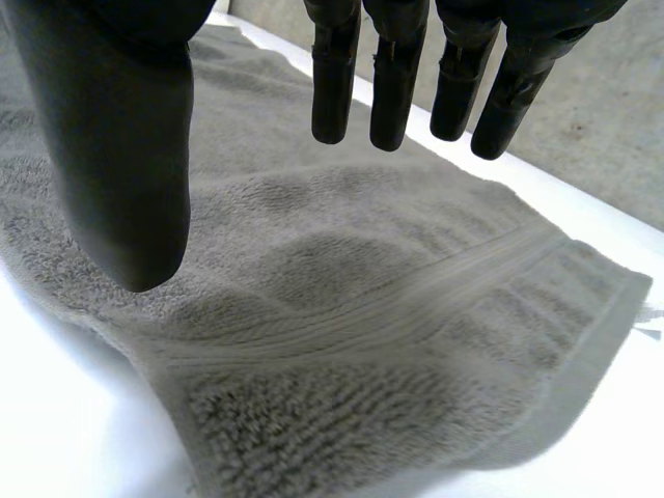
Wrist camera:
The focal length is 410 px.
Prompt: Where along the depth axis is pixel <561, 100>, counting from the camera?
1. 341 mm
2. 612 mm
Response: 2. 612 mm

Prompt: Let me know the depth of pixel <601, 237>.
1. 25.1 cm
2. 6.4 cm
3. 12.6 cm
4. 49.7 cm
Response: 4. 49.7 cm

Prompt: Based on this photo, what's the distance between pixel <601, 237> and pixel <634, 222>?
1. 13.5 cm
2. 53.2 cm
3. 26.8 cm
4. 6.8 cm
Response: 1. 13.5 cm

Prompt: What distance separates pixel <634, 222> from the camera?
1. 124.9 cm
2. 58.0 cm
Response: 2. 58.0 cm

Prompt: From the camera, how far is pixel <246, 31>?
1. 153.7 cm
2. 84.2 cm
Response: 2. 84.2 cm

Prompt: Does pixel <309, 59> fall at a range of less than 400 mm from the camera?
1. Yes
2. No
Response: 2. No

